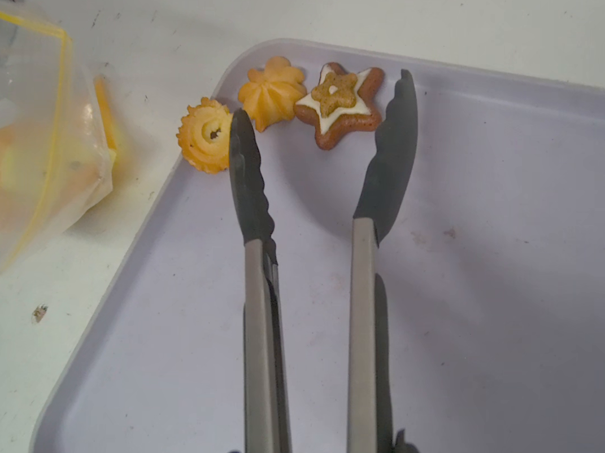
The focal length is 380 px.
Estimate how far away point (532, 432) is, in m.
0.15
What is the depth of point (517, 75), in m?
0.20
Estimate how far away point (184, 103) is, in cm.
26.0
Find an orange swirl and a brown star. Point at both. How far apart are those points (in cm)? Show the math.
Orange swirl: at (271, 97), depth ≈ 22.4 cm
Brown star: at (339, 104), depth ≈ 20.9 cm
Difference across the image ≈ 3.8 cm
Depth difference = 22.4 − 20.9 = 1.5 cm
Distance = √(difference across the image² + depth difference²) = √(3.8² + 1.5²) = 4.1 cm
